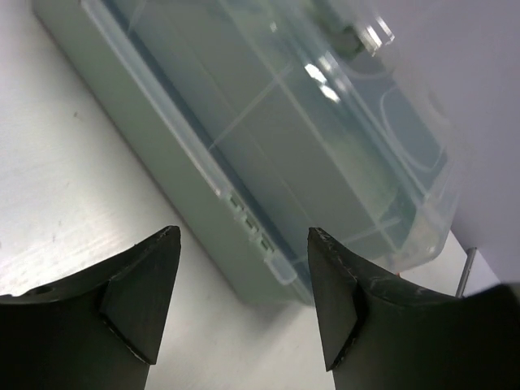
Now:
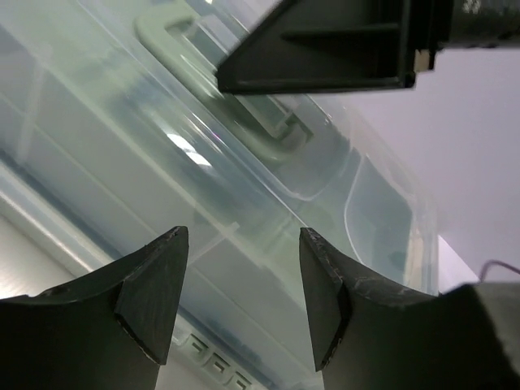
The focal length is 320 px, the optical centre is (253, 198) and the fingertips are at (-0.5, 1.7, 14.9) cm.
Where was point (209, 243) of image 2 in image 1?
[263, 91]
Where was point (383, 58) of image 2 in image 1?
out of view
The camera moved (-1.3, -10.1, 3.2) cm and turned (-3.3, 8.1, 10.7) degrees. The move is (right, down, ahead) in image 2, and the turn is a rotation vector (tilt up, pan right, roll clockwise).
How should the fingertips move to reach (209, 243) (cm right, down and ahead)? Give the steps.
Same point in image 1: (263, 91)
Lens distortion: small
Without the rotation = (263, 91) rotated by (3.3, -8.1, -10.7) degrees = (195, 73)
Disparity in y = 73 − 243 = -170 px
Pixels from centre = 73 − 198 = -125 px
Depth = (focal length × move down − pixels from centre × move ahead) / disparity = (320 × (-10.1) − (-125) × 3.2) / (-170) = (-3232 − (-400)) / (-170) = -2832 / (-170) = 16.7 cm
Right of the camera = (x − centre x) × depth / focal length = (209 − 253) × 16.7 / 320 = -2.3 cm
Down from the camera = (y − centre y) × depth / focal length = (243 − 198) × 16.7 / 320 = 2.3 cm
From the fingertips = (right, down, depth) − fingertips = (-2.3, 2.3, 16.7) − (-0.5, 1.7, 14.9) = (-1.8, 0.6, 1.8) cm
Would closing now pinch that exact spot? maybe
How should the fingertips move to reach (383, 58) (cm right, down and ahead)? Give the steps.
Same point in image 1: out of view, so can't triangulate
Depth by eye ≈ 13.5 cm
Right of the camera = (x − centre x) × depth / focal length = (383 − 253) × 13.5 / 320 = 5.5 cm
Down from the camera = (y − centre y) × depth / focal length = (58 − 198) × 13.5 / 320 = -5.9 cm
From the fingertips = (right, down, depth) − fingertips = (5.5, -5.9, 13.5) − (-0.5, 1.7, 14.9) = (6.0, -7.6, -1.4) cm
Would closing now pinch that exact spot? no
